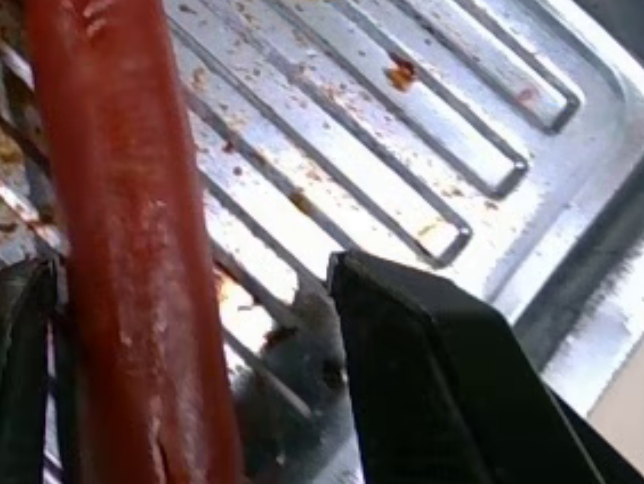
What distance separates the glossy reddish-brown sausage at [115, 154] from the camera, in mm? 98 mm or so.
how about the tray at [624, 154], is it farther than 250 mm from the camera no
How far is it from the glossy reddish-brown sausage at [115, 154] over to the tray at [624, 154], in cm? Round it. Just about 8 cm.
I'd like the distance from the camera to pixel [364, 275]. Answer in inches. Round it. I'd estimate 4 in.
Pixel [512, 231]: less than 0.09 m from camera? no
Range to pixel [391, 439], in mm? The camera is 85 mm from pixel [391, 439].
